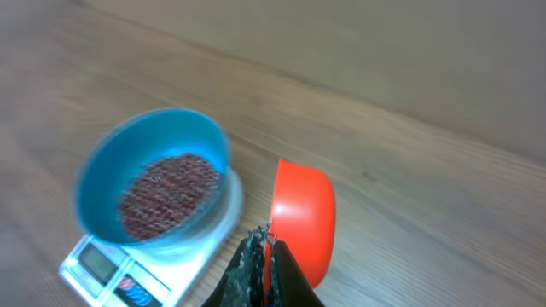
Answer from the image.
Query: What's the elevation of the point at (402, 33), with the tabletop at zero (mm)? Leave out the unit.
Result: 126
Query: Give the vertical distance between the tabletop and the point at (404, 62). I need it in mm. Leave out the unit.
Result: 87
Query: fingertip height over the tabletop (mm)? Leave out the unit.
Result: 236
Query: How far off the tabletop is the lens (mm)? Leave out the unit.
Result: 332
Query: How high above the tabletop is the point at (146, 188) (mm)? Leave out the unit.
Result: 54
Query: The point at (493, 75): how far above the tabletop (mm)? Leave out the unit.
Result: 100
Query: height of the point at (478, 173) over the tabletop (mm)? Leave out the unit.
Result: 0
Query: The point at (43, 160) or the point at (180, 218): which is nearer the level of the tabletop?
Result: point at (43, 160)
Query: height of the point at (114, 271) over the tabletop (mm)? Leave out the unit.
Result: 19
